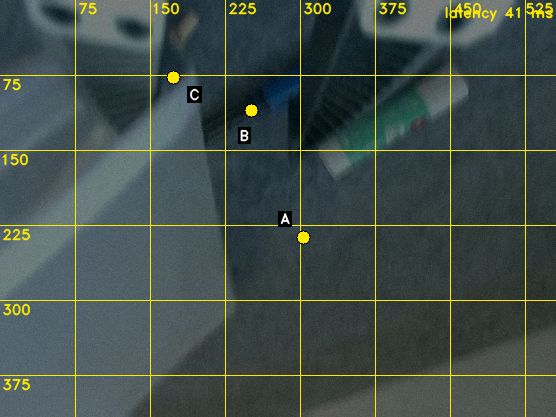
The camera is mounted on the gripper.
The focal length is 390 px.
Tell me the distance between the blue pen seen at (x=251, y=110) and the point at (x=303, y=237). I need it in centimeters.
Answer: 10.1 centimeters.
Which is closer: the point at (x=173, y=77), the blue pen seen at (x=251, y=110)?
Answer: The point at (x=173, y=77).
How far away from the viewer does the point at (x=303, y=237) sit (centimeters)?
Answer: 26.7 centimeters.
